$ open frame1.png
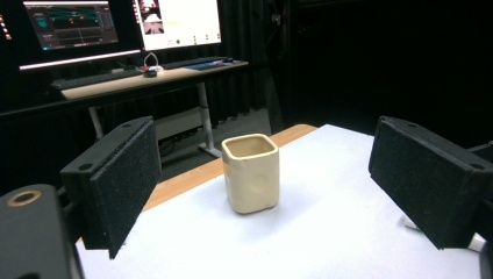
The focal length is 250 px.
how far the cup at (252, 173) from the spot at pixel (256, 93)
Around 2.58 metres, point to point.
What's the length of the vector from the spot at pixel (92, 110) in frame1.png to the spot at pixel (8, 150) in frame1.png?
~0.55 metres
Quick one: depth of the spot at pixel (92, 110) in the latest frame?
Looks like 1.45 metres.
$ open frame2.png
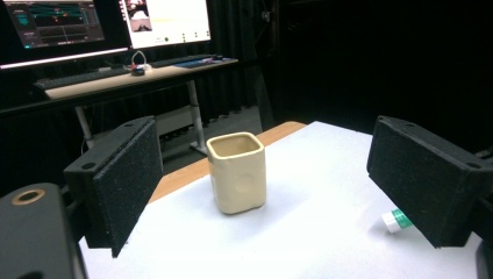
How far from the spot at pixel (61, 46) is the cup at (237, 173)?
Straight line: 1.43 metres.
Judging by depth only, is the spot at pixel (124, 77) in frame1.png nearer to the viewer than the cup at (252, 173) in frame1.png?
No.
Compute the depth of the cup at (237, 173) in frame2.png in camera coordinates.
Depth: 0.37 metres.
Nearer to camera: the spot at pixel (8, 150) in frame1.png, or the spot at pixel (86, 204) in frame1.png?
The spot at pixel (86, 204) in frame1.png is nearer the lens.
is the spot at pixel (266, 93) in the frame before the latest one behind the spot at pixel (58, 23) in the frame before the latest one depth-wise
Yes.
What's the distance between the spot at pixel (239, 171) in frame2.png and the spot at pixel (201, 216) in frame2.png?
0.11 metres
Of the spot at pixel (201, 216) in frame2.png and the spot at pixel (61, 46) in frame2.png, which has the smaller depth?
The spot at pixel (201, 216) in frame2.png, it seems.
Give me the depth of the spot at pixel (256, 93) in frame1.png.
The depth is 2.89 metres.
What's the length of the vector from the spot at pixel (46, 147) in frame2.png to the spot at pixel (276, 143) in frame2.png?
About 1.48 metres.
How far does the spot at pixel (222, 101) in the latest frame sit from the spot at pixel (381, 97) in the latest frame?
Close to 1.70 metres.
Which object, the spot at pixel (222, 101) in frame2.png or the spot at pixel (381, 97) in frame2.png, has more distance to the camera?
The more distant is the spot at pixel (222, 101) in frame2.png.
